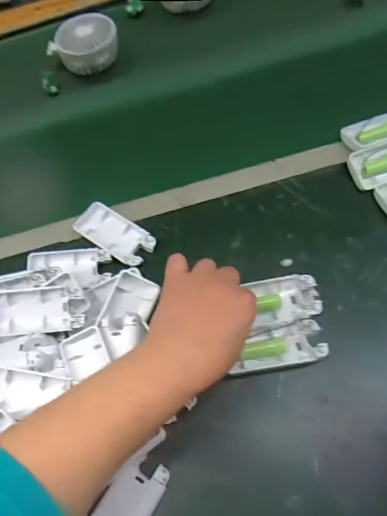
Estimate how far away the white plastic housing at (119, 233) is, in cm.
47.0
